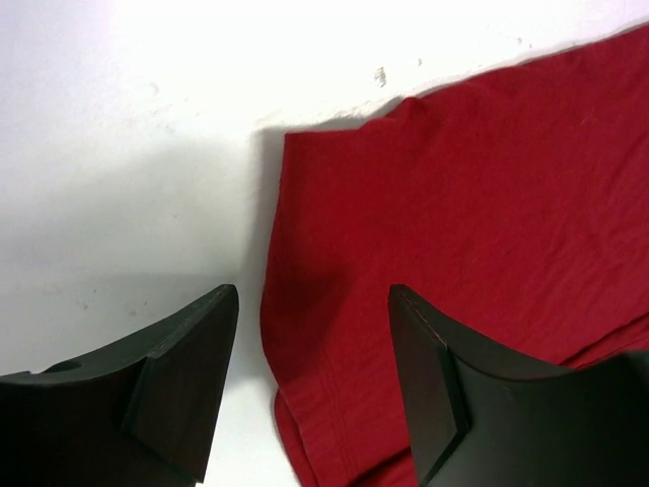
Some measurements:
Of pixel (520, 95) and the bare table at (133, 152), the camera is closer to the bare table at (133, 152).
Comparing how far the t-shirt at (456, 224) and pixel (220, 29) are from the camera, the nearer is pixel (220, 29).
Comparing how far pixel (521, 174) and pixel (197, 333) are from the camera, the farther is pixel (521, 174).
